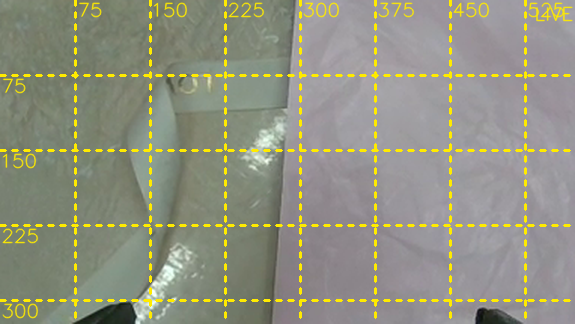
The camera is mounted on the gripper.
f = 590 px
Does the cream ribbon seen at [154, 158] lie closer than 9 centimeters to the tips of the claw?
Nope.
